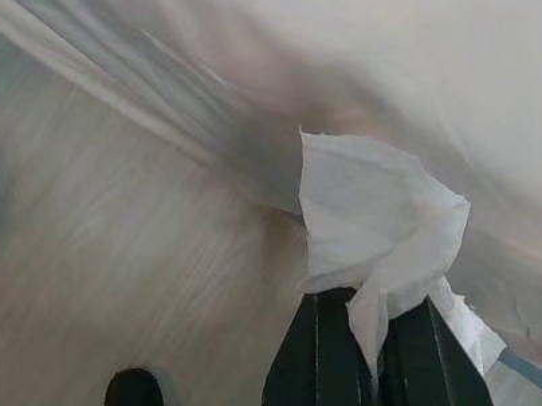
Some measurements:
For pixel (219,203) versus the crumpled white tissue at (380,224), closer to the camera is the crumpled white tissue at (380,224).
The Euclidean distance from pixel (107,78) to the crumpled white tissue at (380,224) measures 28.9 centimeters.
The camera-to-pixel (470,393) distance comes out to 6.9 centimeters.
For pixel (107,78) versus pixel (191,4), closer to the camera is pixel (191,4).
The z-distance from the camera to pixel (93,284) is 69.5 centimeters.
